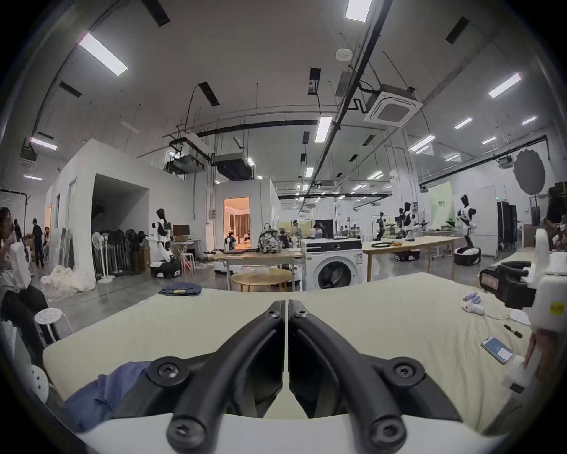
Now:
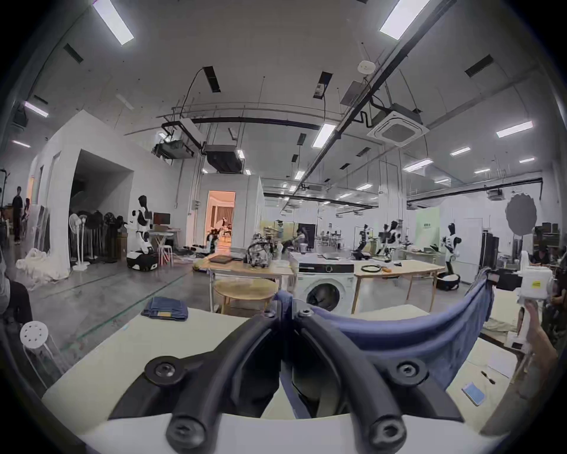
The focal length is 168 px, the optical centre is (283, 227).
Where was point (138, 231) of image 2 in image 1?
[159, 242]
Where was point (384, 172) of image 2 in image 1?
[392, 157]
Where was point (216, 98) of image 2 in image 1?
[216, 111]
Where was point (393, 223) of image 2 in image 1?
[406, 204]
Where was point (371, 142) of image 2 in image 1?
[374, 129]
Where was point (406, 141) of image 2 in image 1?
[403, 120]
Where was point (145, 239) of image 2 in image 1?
[167, 249]
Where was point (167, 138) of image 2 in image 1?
[177, 155]
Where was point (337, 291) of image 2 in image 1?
[348, 270]
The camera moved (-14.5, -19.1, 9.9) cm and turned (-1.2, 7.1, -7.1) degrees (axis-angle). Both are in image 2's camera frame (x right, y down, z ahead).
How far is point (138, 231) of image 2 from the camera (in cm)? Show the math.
Same point in image 1: (159, 242)
Lens distortion: too large to triangulate
Depth ≈ 261.3 cm
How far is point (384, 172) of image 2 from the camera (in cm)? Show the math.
Same point in image 1: (392, 157)
Lens distortion: too large to triangulate
Depth ≈ 627.5 cm
